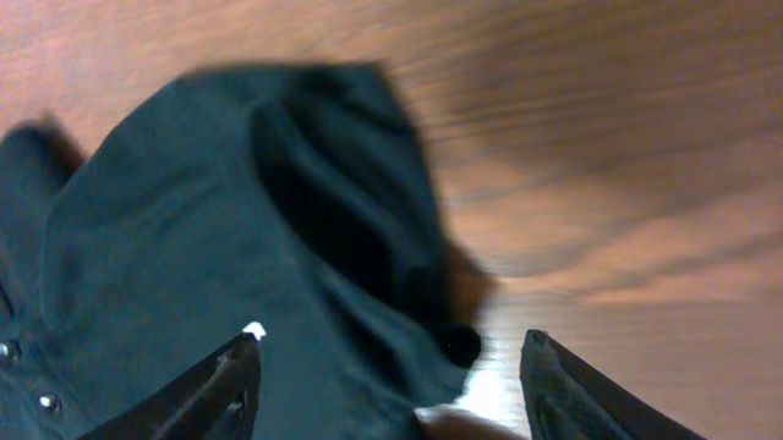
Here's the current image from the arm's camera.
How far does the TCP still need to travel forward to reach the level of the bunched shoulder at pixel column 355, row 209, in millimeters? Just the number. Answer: 102
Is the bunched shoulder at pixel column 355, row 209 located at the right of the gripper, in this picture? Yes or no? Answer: no
